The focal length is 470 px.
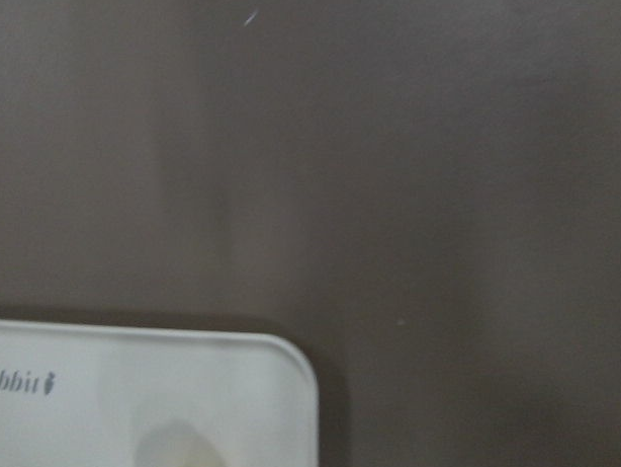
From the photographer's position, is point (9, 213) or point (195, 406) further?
point (9, 213)

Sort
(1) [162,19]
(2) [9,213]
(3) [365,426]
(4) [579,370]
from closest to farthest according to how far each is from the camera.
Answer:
(4) [579,370]
(3) [365,426]
(1) [162,19]
(2) [9,213]

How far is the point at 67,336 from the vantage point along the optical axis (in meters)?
0.321

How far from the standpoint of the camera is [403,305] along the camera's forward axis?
0.873 ft

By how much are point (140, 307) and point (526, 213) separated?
0.794ft

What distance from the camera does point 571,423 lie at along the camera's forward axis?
247 mm

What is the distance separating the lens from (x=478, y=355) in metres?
0.257

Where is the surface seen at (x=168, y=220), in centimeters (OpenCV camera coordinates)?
(-9.1, -0.8, 30.1)

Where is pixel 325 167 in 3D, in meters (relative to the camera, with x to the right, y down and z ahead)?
(0.009, -0.039, 0.274)

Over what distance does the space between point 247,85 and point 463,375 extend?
0.210 meters

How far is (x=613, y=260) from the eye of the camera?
0.238 metres

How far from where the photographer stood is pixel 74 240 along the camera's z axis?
32.0 cm

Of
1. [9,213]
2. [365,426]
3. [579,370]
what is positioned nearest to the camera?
[579,370]

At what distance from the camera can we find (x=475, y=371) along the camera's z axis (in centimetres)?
25.8

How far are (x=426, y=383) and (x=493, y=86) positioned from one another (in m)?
0.167

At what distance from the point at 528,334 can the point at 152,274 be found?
228 mm

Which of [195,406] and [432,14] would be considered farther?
[195,406]

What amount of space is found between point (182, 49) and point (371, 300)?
19.3 centimetres

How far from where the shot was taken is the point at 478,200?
0.829ft

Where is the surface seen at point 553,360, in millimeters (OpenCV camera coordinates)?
(129, 67, 248)

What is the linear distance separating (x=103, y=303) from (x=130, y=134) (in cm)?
11.4

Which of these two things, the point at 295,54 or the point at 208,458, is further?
the point at 208,458

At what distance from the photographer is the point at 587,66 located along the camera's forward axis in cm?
23.5
